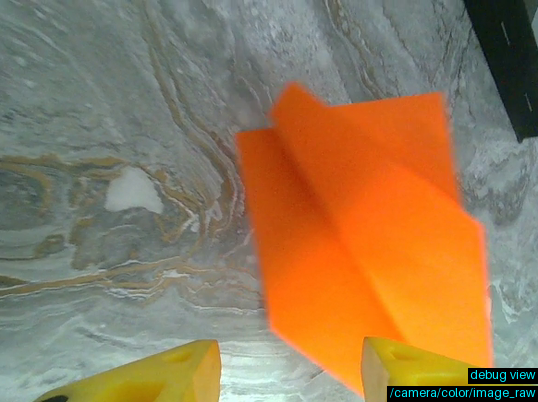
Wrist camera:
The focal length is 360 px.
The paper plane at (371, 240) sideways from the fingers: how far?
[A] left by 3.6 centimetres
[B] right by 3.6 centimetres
[B]
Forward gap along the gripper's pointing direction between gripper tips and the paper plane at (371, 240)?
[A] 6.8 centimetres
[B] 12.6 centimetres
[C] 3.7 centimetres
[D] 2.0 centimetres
[A]
